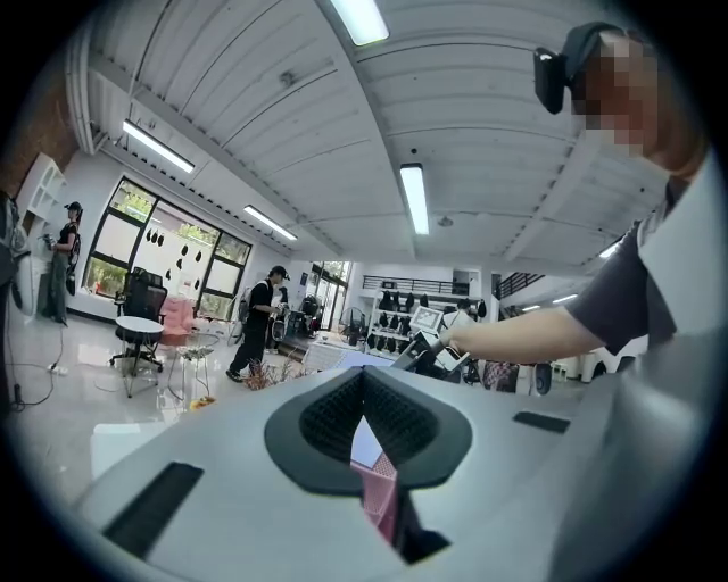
| viewer distance to the point at <230, 242> | 3.68 m |
| viewer distance to the point at <322, 199> | 2.50 m |
| viewer distance to the point at <362, 226> | 3.13 m |
| viewer distance to the point at <446, 229> | 2.66 m |
| viewer distance to the point at <236, 239> | 3.80 m |
| viewer distance to the point at <366, 292> | 5.27 m |
| estimated 3D distance, the point at <230, 242> to the point at <340, 200> | 3.30 m |
| the point at <340, 200> camera range | 2.46 m |
